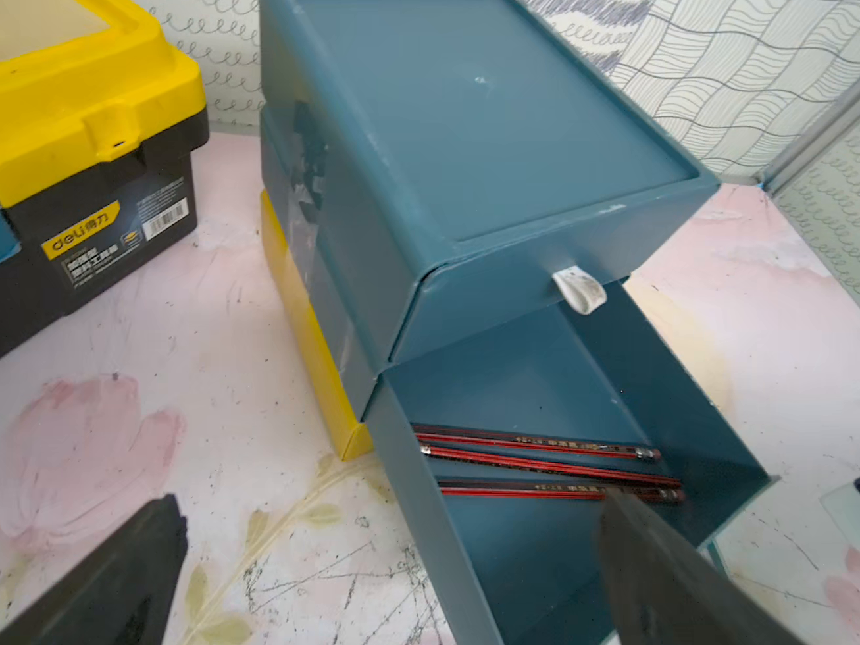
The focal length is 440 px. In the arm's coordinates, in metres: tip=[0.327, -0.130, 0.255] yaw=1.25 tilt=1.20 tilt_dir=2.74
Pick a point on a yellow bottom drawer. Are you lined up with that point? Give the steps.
Yellow bottom drawer: pixel (306, 311)
Spot straight below the gripper: (316, 633)
Error right in the image ≈ -0.030 m
Error up in the image ≈ 0.162 m
Image right, in the arm's axes = (cos(yaw), sin(yaw)) = (cos(1.25), sin(1.25)) = (0.315, 0.949)
Image up, in the arm's axes = (-sin(yaw), cos(yaw)) = (-0.949, 0.315)
Move = error right × image right + error up × image up = -0.030 × (0.315, 0.949) + 0.162 × (-0.949, 0.315) = (-0.163, 0.023) m
Goal = tip + move = (0.327, -0.130) + (-0.163, 0.023) = (0.164, -0.107) m
Distance to move = √((-0.163)² + 0.023²) = 0.165 m
Lined up (within 0.02 m)? 0.165 ≥ 0.02, so no
